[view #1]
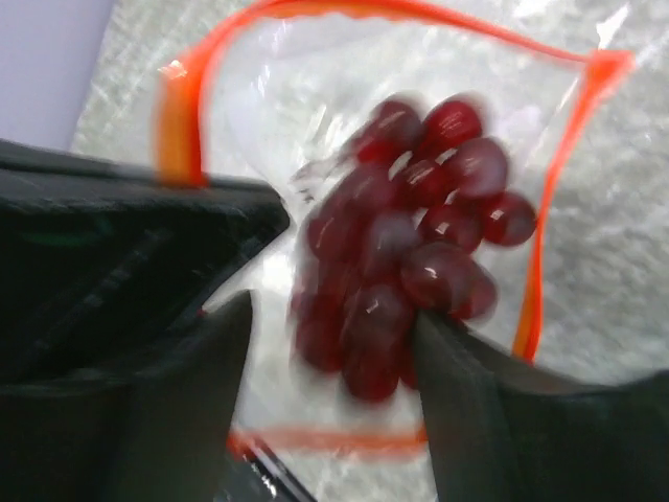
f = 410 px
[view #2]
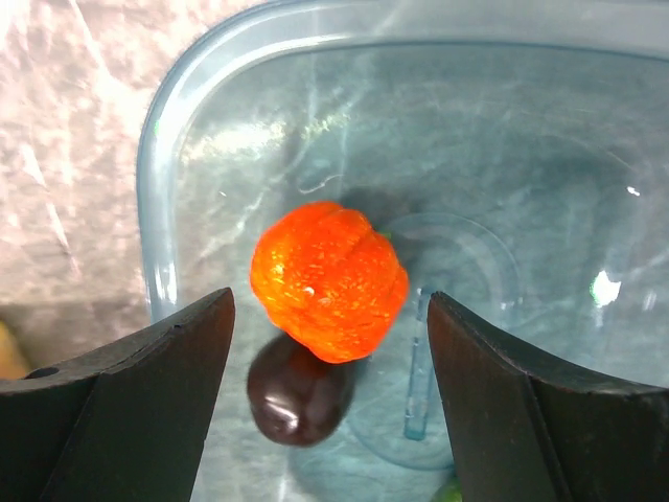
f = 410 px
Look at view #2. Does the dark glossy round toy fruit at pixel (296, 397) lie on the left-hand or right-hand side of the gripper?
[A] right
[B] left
B
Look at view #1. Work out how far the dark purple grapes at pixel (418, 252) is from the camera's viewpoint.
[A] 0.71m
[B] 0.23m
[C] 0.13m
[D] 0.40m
C
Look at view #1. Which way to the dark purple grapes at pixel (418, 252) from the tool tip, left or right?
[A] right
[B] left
A
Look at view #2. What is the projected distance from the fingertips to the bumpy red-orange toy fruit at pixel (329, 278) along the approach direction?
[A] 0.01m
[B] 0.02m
B
